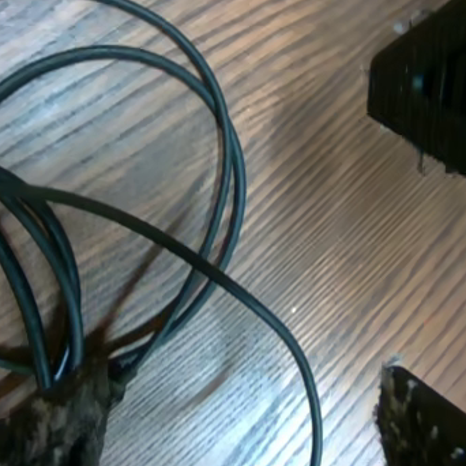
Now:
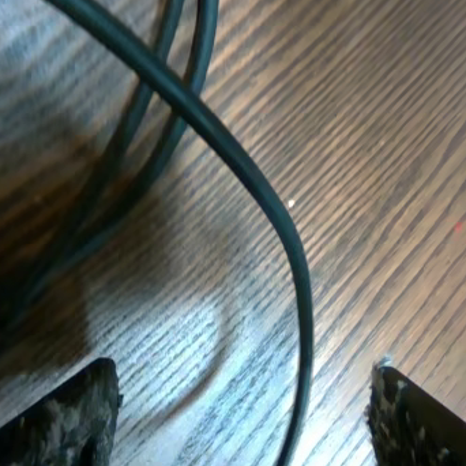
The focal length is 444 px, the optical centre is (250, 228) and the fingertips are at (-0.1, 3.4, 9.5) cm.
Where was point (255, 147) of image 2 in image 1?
[268, 277]
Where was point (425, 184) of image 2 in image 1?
[397, 292]
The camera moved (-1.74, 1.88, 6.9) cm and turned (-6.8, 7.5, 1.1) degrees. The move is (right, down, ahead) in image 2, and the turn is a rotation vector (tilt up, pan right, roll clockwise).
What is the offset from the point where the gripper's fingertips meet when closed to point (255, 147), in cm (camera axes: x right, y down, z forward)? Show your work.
Same point in image 1: (268, 277)
Lens distortion: small
With the camera's turn undone = (268, 277) rotated by (6.8, -7.5, -1.1) degrees = (210, 224)
Shift in y = 224 − 147 = 77 px
Pixels from centre = 224 − 228 = -4 px
Depth = (focal length × move down − pixels from centre × move ahead) ÷ shift = (444 × 1.88 − (-4) × 6.9) ÷ 77 = (834.72 − (-27.6)) ÷ 77 = 862.32 ÷ 77 = 11.2 cm
Right of the camera = (x − centre x) × depth ÷ focal length = (255 − 250) × 11.2 ÷ 444 = 0.1 cm
Down from the camera = (y − centre y) × depth ÷ focal length = (147 − 228) × 11.2 ÷ 444 = -2.0 cm
From the fingertips = (right, down, depth) − fingertips = (0.1, -2.0, 11.2) − (-0.1, 3.4, 9.5) = (0.2, -5.4, 1.7) cm
Between the fingers? no
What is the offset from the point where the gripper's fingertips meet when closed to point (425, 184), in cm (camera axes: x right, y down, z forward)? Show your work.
Same point in image 1: (397, 292)
Lens distortion: small
With the camera's turn undone = (397, 292) rotated by (6.8, -7.5, -1.1) degrees = (334, 235)
Shift in x = 334 − 425 = -91 px
Pixels from centre = 334 − 250 = 84 px
Depth = (focal length × move right − pixels from centre × move ahead) ÷ shift = (444 × (-1.74) − 84 × 6.9) ÷ (-91) = (-772.56 − 579.6) ÷ (-91) = -1352.16 ÷ (-91) = 14.9 cm
Right of the camera = (x − centre x) × depth ÷ focal length = (425 − 250) × 14.9 ÷ 444 = 5.9 cm
Down from the camera = (y − centre y) × depth ÷ focal length = (184 − 228) × 14.9 ÷ 444 = -1.5 cm
From the fingertips = (right, down, depth) − fingertips = (5.9, -1.5, 14.9) − (-0.1, 3.4, 9.5) = (6.0, -4.9, 5.4) cm
Between the fingers? no
